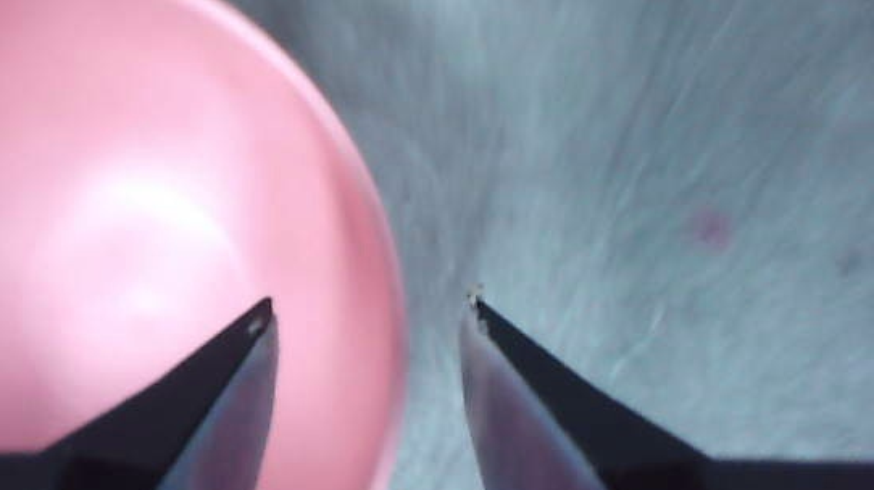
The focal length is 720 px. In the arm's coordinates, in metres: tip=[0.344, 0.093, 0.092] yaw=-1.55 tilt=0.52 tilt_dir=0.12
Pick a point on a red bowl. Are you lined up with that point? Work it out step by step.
Red bowl: pixel (91, 163)
Going straight down, the gripper lands at: (382, 337)
Offset right in the image ≈ -0.081 m
Offset up in the image ≈ 0.043 m
Image right, in the arm's axes = (cos(yaw), sin(yaw)) = (cos(-1.55), sin(-1.55)) = (0.021, -1.000)
Image up, in the arm's axes = (-sin(yaw), cos(yaw)) = (1.000, 0.021)
Move = offset right · image right + offset up · image up = -0.081 · (0.021, -1.000) + 0.043 · (1.000, 0.021) = (0.041, 0.082) m
Target = tip + move = (0.344, 0.093) + (0.041, 0.082) = (0.385, 0.175) m
Length of the move = √(0.041² + 0.082²) = 0.092 m
Lined up (within 0.02 m)? 0.092 ≥ 0.02, so no
